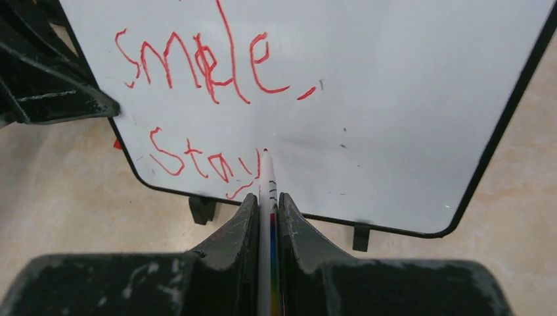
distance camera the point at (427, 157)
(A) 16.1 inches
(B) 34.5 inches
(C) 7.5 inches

(C)

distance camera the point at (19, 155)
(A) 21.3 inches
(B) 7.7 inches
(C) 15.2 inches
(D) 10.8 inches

(C)

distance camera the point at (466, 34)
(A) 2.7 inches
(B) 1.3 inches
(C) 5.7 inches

(C)

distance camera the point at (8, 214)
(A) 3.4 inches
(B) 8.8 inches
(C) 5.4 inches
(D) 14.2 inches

(D)

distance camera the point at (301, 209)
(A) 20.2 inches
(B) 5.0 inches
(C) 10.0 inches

(C)

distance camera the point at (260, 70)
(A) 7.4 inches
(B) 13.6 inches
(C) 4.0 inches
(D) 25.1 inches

(A)

